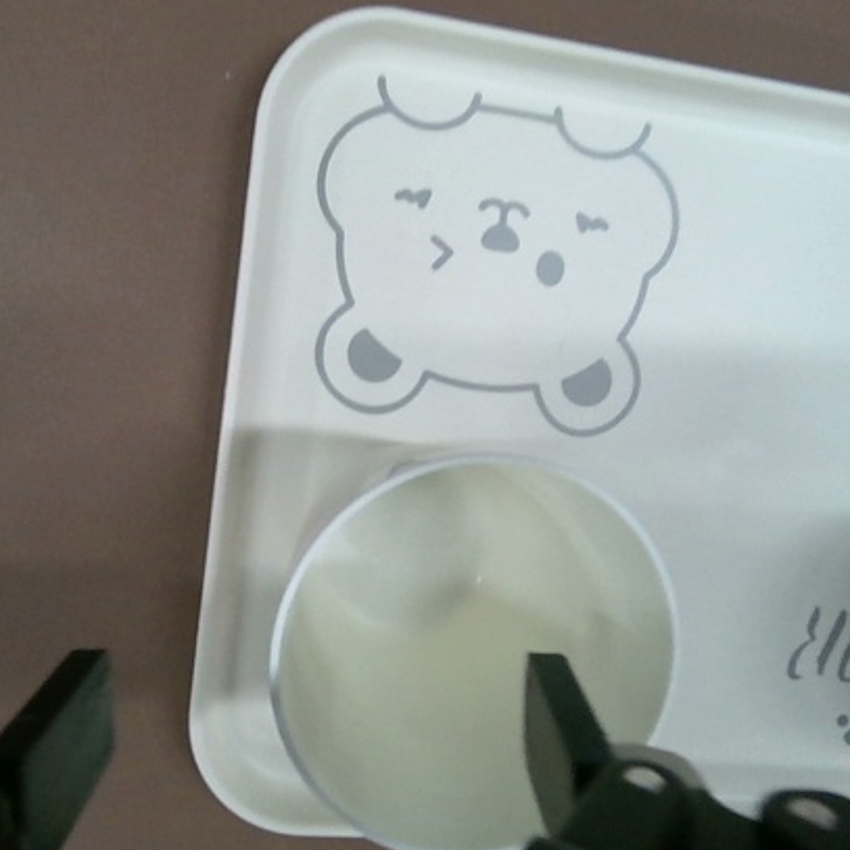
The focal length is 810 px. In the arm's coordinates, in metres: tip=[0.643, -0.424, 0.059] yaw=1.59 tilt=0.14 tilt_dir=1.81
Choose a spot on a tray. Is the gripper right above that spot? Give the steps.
Tray: pixel (725, 295)
Where the gripper would land: (317, 705)
Offset right in the picture ≈ 0.125 m
Offset up in the picture ≈ 0.086 m
Picture right, in the arm's axes = (cos(yaw), sin(yaw)) = (cos(1.59), sin(1.59)) = (-0.019, 1.000)
Picture up, in the arm's axes = (-sin(yaw), cos(yaw)) = (-1.000, -0.019)
Move = offset right · picture right + offset up · picture up = 0.125 · (-0.019, 1.000) + 0.086 · (-1.000, -0.019) = (-0.088, 0.123) m
New position = tip + move = (0.643, -0.424) + (-0.088, 0.123) = (0.555, -0.301) m
Length of the move = √((-0.088)² + 0.123²) = 0.151 m
Lined up (within 0.02 m)? 0.151 ≥ 0.02, so no
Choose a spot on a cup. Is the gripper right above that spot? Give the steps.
Cup: pixel (466, 567)
Where the gripper would land: (317, 705)
Offset right in the picture ≈ 0.044 m
Offset up in the picture ≈ 0.012 m
Picture right, in the arm's axes = (cos(yaw), sin(yaw)) = (cos(1.59), sin(1.59)) = (-0.019, 1.000)
Picture up, in the arm's axes = (-sin(yaw), cos(yaw)) = (-1.000, -0.019)
Move = offset right · picture right + offset up · picture up = 0.044 · (-0.019, 1.000) + 0.012 · (-1.000, -0.019) = (-0.013, 0.044) m
New position = tip + move = (0.643, -0.424) + (-0.013, 0.044) = (0.630, -0.380) m
Length of the move = √((-0.013)² + 0.044²) = 0.046 m
Lined up (within 0.02 m)? 0.046 ≥ 0.02, so no
